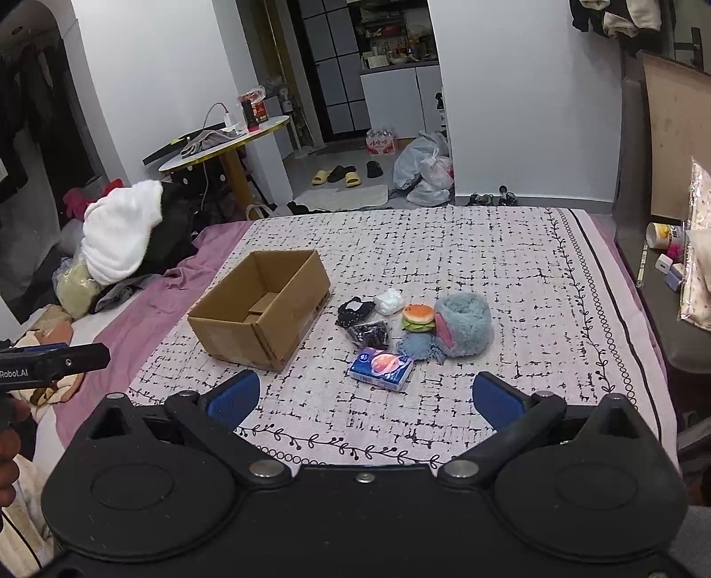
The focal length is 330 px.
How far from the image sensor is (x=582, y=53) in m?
0.959

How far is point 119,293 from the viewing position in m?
0.807

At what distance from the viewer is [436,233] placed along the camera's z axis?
70.5 centimetres

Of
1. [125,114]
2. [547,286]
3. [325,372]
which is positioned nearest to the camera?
[325,372]

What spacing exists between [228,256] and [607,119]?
1.737 m

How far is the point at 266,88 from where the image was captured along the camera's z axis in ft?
8.815

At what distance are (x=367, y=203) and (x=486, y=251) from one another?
1.414m

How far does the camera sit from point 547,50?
1025 mm

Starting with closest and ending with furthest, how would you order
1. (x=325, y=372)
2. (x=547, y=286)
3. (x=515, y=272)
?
(x=325, y=372), (x=547, y=286), (x=515, y=272)

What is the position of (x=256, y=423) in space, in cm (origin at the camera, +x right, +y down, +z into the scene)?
(-15.1, 18.0, 41.7)

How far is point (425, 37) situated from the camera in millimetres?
2244

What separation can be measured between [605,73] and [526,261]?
132.6 centimetres

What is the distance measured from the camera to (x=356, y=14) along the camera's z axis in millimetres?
2330

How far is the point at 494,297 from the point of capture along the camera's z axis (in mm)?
526

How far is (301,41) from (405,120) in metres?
1.491

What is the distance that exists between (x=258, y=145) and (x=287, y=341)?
174.3 centimetres

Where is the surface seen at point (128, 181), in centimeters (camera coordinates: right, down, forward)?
(-132.2, -62.4, 142.1)

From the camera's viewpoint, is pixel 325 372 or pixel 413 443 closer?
pixel 413 443

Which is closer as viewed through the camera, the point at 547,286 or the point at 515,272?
the point at 547,286

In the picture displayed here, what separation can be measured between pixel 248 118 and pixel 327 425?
1.093 m

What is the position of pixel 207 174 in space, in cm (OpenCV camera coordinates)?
(-79.4, -59.8, 145.3)

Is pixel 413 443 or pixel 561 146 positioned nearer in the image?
pixel 413 443

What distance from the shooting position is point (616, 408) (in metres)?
0.067
